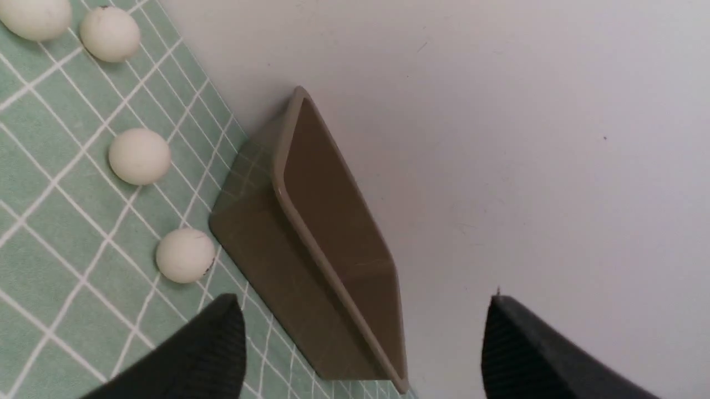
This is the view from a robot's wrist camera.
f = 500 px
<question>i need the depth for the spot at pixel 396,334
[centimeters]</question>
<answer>60.8 centimeters.</answer>
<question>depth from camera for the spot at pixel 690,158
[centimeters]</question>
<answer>63.2 centimeters.</answer>
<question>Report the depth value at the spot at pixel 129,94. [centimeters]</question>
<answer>40.3 centimeters.</answer>
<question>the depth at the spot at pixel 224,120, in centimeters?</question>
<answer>56.1 centimeters.</answer>
